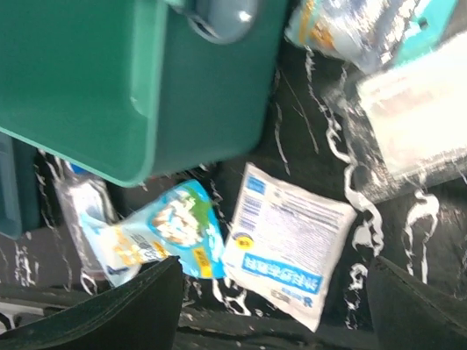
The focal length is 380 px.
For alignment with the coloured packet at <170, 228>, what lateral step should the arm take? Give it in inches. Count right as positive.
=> -3.6
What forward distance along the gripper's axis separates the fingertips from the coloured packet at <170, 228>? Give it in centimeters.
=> 12.7
